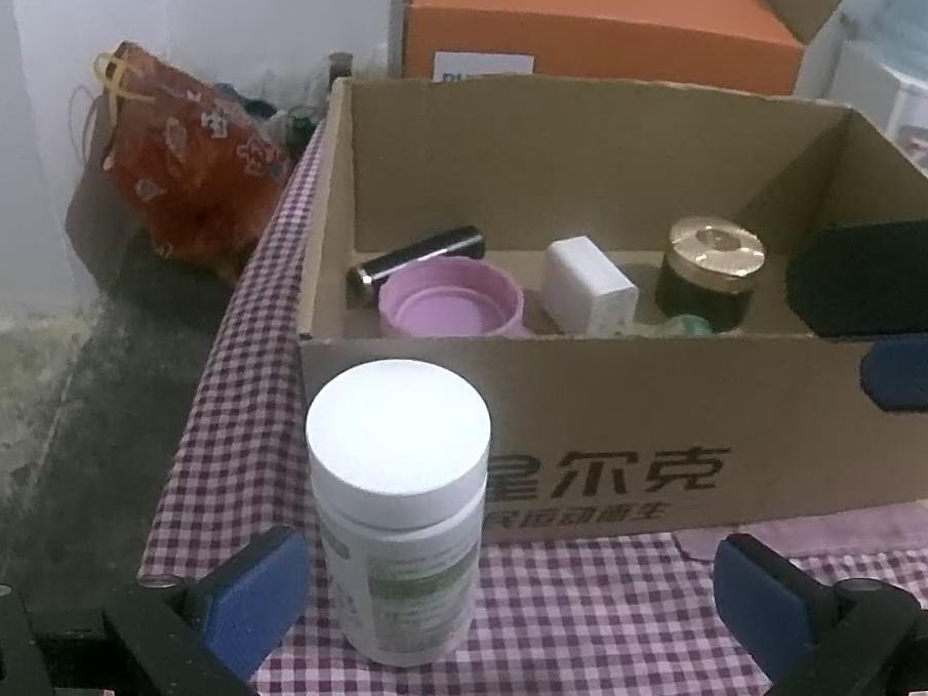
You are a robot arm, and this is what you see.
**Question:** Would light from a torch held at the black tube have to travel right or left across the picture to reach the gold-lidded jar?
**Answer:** Right

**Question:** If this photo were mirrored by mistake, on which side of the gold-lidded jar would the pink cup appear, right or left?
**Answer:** Right

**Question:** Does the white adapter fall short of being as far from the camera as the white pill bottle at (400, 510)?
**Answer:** No

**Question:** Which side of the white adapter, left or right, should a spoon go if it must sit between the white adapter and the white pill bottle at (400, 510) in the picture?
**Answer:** Left

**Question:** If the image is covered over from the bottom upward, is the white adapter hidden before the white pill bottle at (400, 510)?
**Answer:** No

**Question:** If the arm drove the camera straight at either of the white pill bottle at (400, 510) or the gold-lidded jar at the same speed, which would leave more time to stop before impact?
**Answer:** The gold-lidded jar

